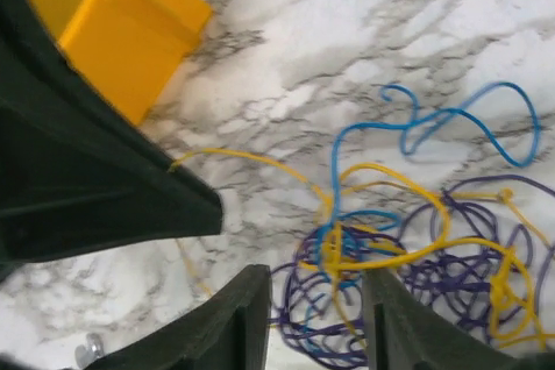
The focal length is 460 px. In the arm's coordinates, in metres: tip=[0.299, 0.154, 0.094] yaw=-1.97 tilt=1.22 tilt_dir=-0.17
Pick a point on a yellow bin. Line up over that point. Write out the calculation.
Yellow bin: pixel (123, 20)
Spot straight below the gripper: (410, 296)
Offset right in the picture ≈ -0.169 m
Offset up in the picture ≈ 0.187 m
Picture right, in the arm's axes = (cos(yaw), sin(yaw)) = (cos(-1.97), sin(-1.97)) = (-0.389, -0.921)
Picture up, in the arm's axes = (-sin(yaw), cos(yaw)) = (0.921, -0.389)
Move = offset right * picture right + offset up * picture up = -0.169 * (-0.389, -0.921) + 0.187 * (0.921, -0.389) = (0.238, 0.083) m
Goal = tip + move = (0.299, 0.154) + (0.238, 0.083) = (0.537, 0.237) m
Distance to move = sqrt(0.238^2 + 0.083^2) = 0.252 m
Lined up before the move (within 0.02 m)? 0.252 >= 0.02, so no
